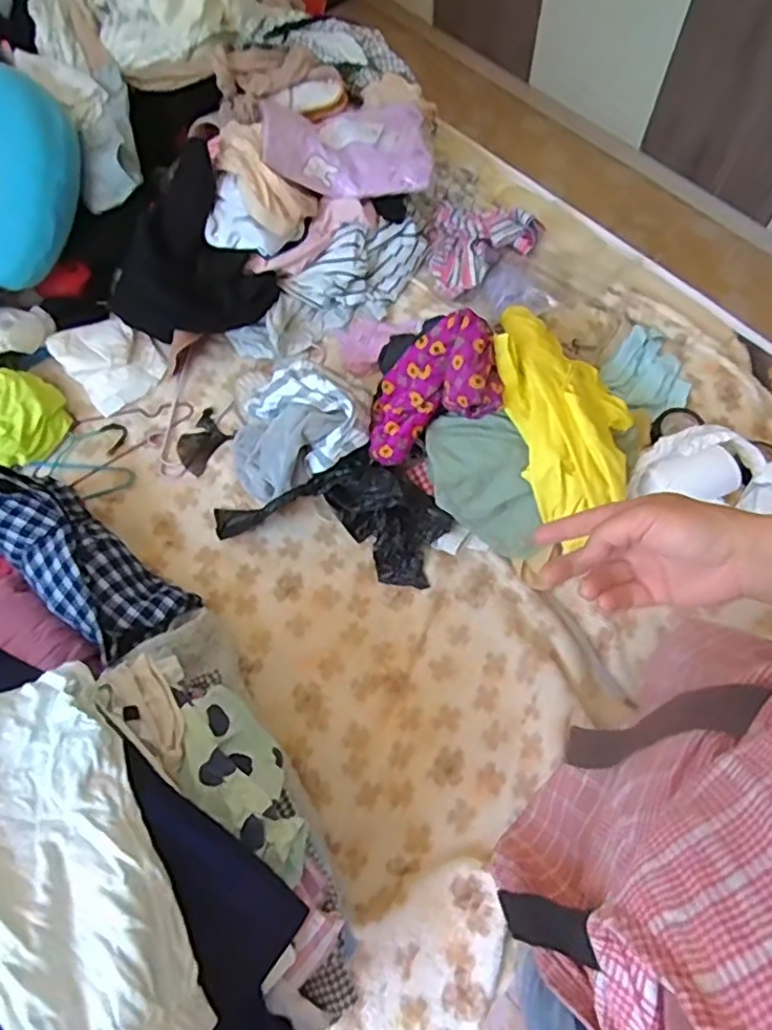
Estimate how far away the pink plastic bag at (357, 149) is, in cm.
97.3
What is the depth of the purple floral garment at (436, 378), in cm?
80.9
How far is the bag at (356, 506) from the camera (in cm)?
85.0
